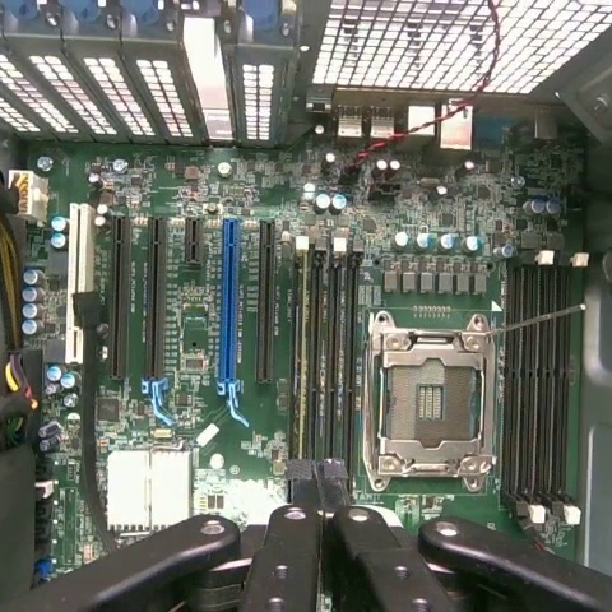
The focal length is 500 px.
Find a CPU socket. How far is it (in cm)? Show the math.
Location: (430, 381)
Opposite edges: (429, 330), (429, 476)
Apparent span = 476 - 330 = 146 px
Real span ≈ 8.2 cm
Depth = focal length * real span / apparent span = 500 * 8.2 / 146 = 28.1 cm
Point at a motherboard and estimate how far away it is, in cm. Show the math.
Location: (305, 296)
Opposite edges: (43, 351), (579, 336)
Apparent span = sqrt((579 - 43)^2 + (351 - 336)^2) = 536 px
Real span ≈ 30.8 cm
Depth = focal length * real span / apparent span = 500 * 30.8 / 536 = 28.7 cm
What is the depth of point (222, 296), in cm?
27.6
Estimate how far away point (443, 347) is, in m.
0.29
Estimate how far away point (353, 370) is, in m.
0.28
